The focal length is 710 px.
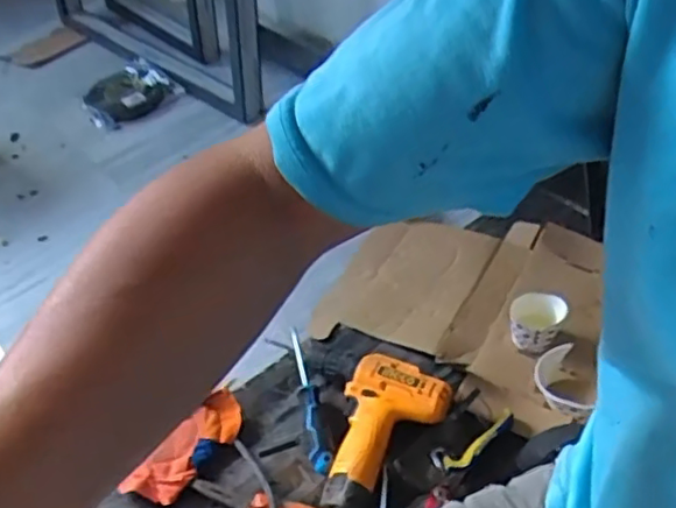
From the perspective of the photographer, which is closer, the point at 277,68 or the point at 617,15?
the point at 617,15

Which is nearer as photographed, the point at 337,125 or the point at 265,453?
the point at 337,125

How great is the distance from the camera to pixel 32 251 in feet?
3.75

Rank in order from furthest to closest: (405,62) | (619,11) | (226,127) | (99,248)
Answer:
(226,127) > (99,248) > (405,62) > (619,11)

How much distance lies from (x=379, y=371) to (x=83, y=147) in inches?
30.71

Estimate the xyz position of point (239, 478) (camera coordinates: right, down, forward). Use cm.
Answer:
(-11.5, 26.1, 82.5)

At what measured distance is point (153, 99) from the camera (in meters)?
1.39

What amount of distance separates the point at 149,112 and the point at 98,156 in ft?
0.46

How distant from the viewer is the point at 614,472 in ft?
1.18

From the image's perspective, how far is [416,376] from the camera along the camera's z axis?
33.43 inches

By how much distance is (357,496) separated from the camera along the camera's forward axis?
2.494ft

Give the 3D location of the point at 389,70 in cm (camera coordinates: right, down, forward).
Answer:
(1.9, -6.8, 26.4)

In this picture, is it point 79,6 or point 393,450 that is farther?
point 79,6

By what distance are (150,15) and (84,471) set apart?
1.54m

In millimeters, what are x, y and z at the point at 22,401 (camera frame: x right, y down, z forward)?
(-116, 54, 260)

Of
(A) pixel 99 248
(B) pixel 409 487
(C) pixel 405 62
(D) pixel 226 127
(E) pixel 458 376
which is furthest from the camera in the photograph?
(D) pixel 226 127

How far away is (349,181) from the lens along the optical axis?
0.29 m

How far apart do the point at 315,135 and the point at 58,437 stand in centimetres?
15.3

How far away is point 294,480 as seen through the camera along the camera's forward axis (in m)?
0.82

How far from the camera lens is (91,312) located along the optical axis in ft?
0.91

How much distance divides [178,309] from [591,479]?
0.799 ft

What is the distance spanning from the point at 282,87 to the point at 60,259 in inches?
22.42

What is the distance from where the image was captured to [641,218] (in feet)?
0.85
